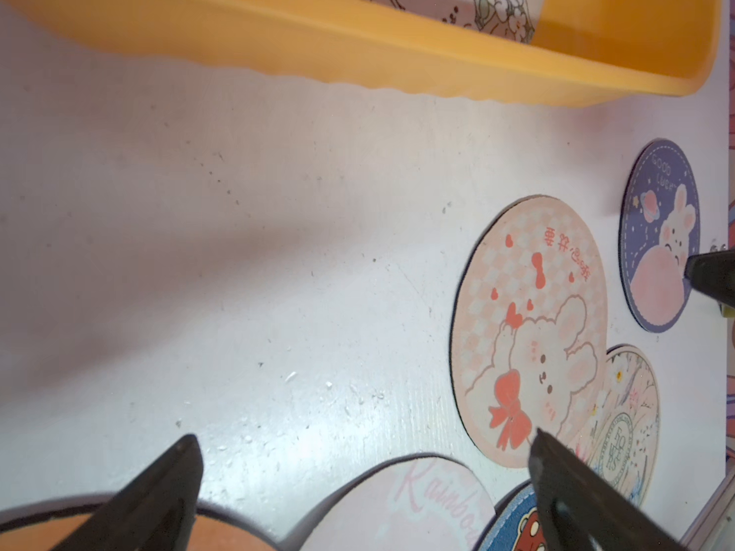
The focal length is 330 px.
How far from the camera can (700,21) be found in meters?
0.195

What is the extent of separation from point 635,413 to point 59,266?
1.427 feet

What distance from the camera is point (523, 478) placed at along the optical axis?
246 mm

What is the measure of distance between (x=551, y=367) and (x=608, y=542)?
206mm

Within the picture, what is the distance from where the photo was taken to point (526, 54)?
0.110 metres

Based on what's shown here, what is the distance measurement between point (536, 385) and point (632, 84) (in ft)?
0.595

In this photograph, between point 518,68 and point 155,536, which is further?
point 518,68

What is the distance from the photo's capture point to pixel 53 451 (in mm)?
109

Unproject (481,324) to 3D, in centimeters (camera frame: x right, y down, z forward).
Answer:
(7.0, 2.8, 21.1)

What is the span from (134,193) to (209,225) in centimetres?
2.6

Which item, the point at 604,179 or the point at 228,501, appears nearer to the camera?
the point at 228,501

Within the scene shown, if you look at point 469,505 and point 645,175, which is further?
point 645,175

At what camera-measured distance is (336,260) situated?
0.517 feet

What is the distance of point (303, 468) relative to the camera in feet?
0.512

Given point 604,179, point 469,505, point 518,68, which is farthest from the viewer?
point 604,179

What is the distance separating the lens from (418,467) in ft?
0.622

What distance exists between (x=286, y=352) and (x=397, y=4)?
6.31 inches

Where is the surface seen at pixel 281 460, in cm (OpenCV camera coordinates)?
(-3.9, 7.8, 15.0)

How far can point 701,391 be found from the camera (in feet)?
1.364

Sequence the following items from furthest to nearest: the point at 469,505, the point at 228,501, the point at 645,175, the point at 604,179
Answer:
the point at 645,175 > the point at 604,179 > the point at 469,505 > the point at 228,501

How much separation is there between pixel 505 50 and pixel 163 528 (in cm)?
15.8

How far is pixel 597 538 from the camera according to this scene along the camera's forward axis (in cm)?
7.1

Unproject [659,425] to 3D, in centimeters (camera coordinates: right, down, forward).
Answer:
(30.1, 14.5, 35.4)
